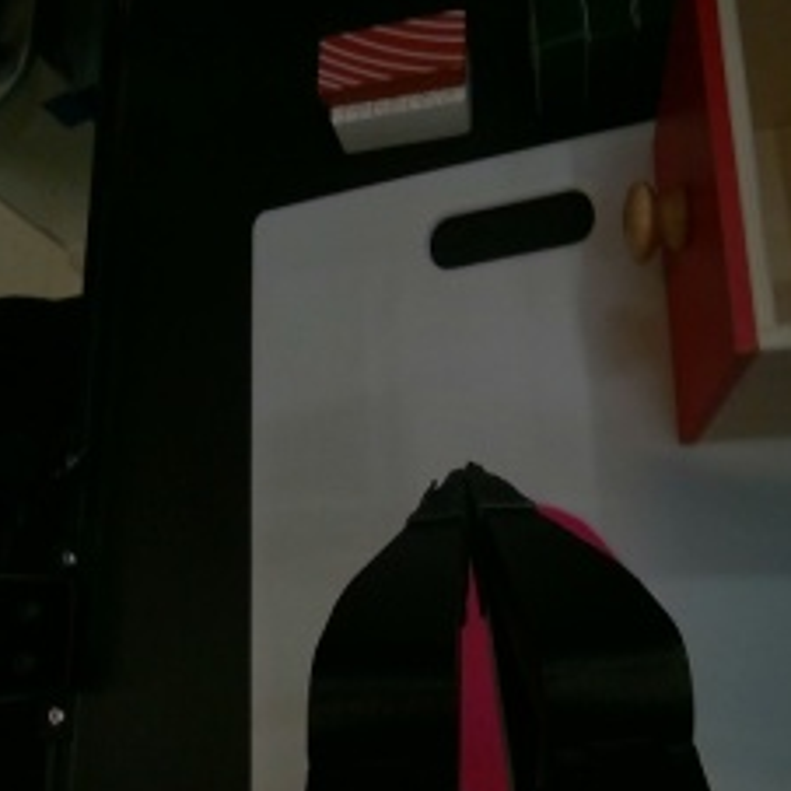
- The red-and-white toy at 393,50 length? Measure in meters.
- 0.071 meters
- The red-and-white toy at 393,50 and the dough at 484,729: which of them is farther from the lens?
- the red-and-white toy
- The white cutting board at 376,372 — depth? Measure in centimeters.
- 25.9 centimeters
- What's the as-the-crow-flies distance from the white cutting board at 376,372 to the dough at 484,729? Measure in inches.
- 5.0 inches
